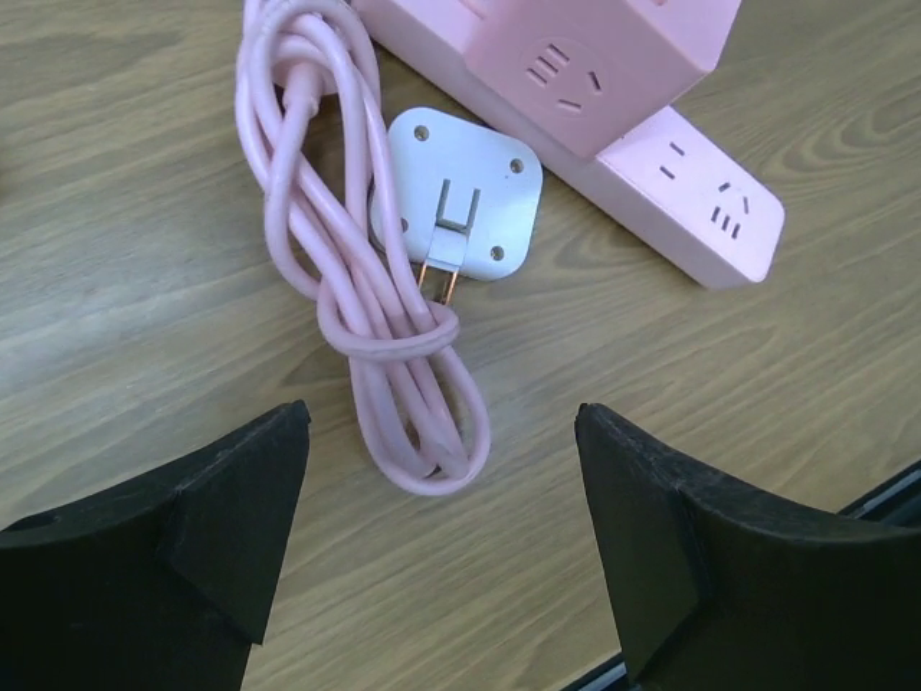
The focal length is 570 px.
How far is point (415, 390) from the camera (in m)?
0.20
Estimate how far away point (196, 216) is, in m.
0.20
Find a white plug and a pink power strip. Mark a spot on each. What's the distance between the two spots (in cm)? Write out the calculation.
White plug: pixel (458, 195), depth ≈ 21.7 cm
Pink power strip: pixel (698, 195), depth ≈ 23.2 cm
Difference in the image plane ≈ 10.0 cm
Depth difference = 23.2 - 21.7 = 1.5 cm
Total distance = √(difference in the image plane² + depth difference²) = √(10.0² + 1.5²) = 10.1 cm
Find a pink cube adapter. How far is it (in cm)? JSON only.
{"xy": [576, 58], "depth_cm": 16.7}
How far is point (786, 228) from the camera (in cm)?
28.5
